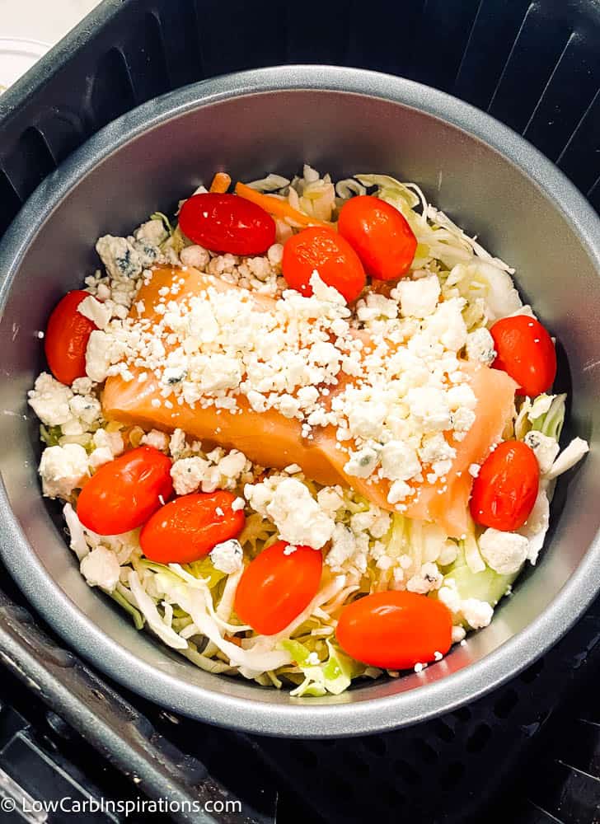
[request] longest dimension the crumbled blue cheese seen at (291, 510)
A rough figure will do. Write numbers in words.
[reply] Twenty-seven millimetres.
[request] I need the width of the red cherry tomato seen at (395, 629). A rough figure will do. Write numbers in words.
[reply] Twenty-one millimetres.
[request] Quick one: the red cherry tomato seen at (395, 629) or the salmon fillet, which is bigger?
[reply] The salmon fillet.
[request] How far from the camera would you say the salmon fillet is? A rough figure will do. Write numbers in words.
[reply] Three hundred sixty-seven millimetres.
